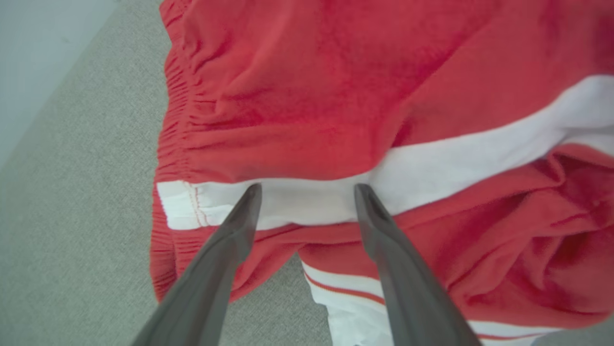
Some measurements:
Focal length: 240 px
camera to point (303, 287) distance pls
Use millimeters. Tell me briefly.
The z-distance from the camera to point (303, 287) is 126 mm.

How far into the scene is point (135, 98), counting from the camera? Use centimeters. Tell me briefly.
From where the picture was taken, point (135, 98) is about 17.3 cm away.

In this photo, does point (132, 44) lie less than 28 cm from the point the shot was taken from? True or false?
True.

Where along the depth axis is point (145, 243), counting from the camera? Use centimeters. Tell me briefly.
The range from the camera to point (145, 243) is 14.8 cm.

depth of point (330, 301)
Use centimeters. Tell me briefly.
Along the camera's viewing axis, point (330, 301) is 11.2 cm out.

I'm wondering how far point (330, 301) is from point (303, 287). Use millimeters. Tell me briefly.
The 3D distance between point (303, 287) and point (330, 301) comes to 19 mm.

